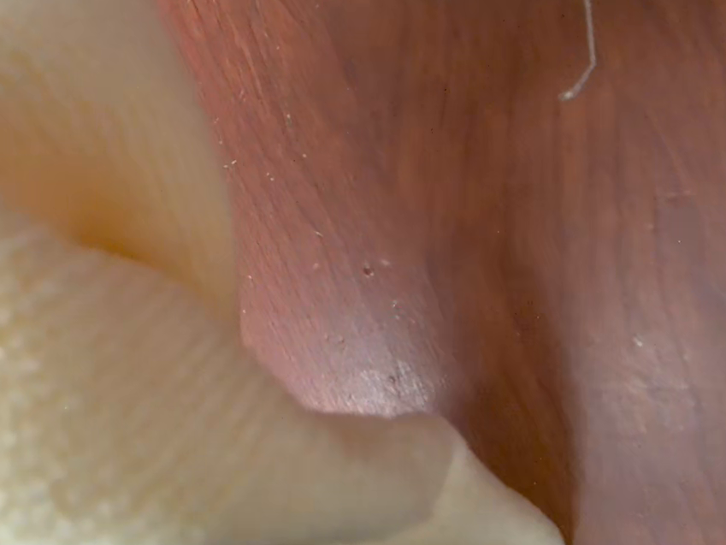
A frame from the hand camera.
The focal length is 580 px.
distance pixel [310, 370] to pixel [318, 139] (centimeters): 7.7
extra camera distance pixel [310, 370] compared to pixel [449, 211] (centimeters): 4.1
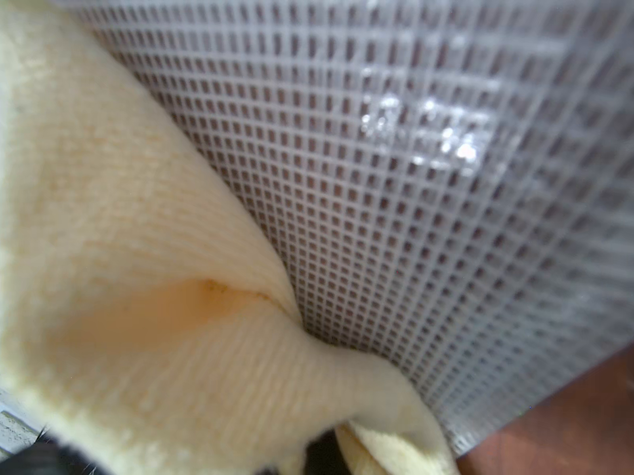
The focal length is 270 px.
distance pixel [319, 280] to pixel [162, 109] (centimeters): 5.7
